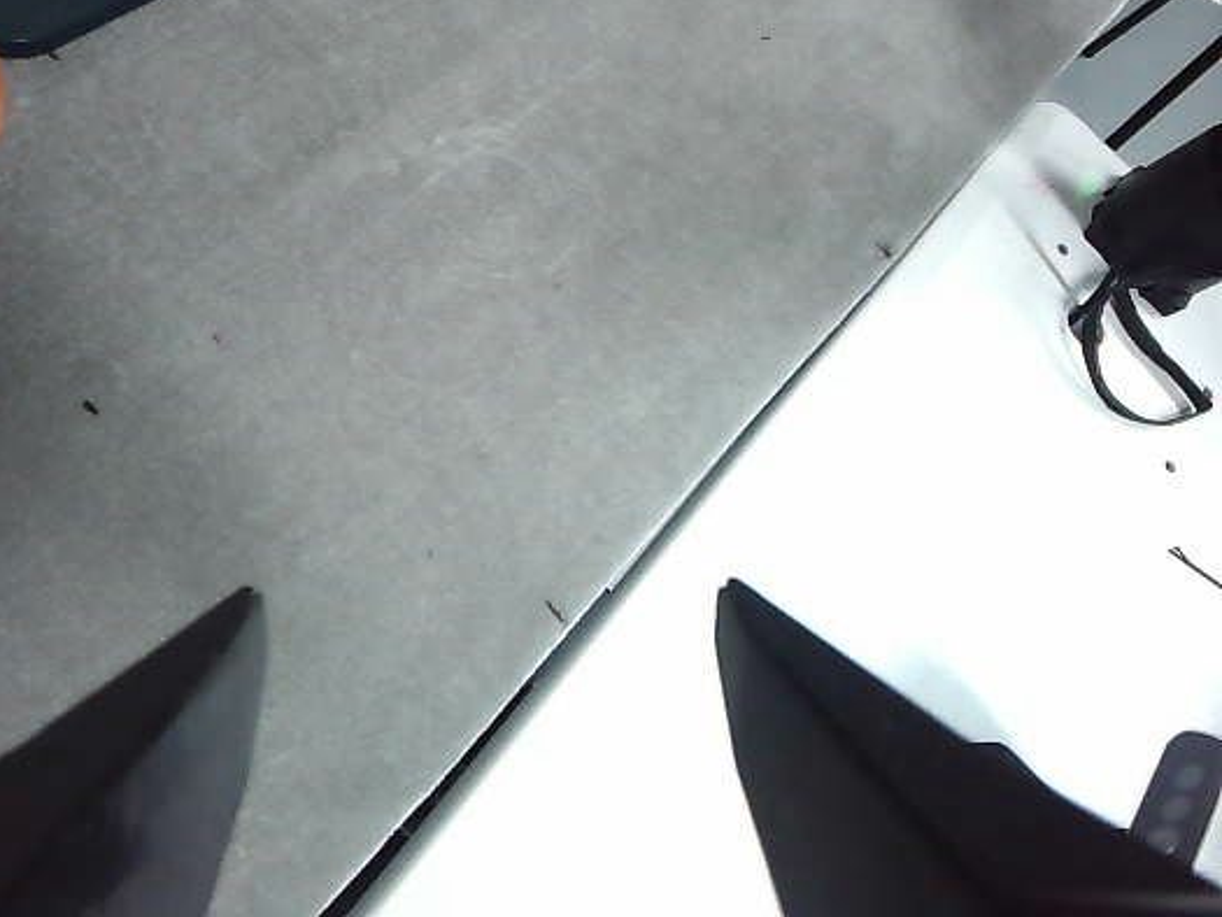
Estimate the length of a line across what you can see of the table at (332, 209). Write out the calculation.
Real size ~ 25.5 cm
Endpoints: (119, 20), (672, 510)
Apparent size = sqrt((672 - 119)**2 + (510 - 20)**2) = 739 px
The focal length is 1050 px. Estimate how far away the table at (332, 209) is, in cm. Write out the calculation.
Distance from the camera = focal length * real size / apparent size = 1050 * 25.5 / 739 = 36.2 cm
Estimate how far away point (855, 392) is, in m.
0.417
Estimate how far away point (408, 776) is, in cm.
31.3
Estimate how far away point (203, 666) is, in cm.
10.0
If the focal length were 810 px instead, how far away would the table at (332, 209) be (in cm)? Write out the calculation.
Distance from the camera = focal length * real size / apparent size = 810 * 25.5 / 739 = 27.9 cm
